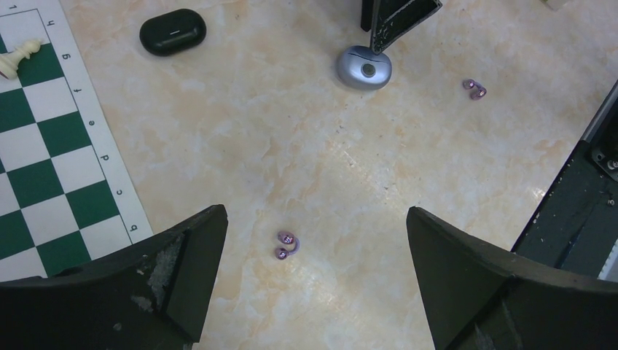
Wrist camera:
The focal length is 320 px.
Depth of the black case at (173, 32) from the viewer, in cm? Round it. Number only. 32
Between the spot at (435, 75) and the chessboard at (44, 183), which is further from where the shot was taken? spot at (435, 75)
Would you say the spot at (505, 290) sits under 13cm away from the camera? yep
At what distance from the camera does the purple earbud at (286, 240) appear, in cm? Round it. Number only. 33
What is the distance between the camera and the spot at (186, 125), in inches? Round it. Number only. 13
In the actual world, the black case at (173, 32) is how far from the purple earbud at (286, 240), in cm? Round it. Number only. 24
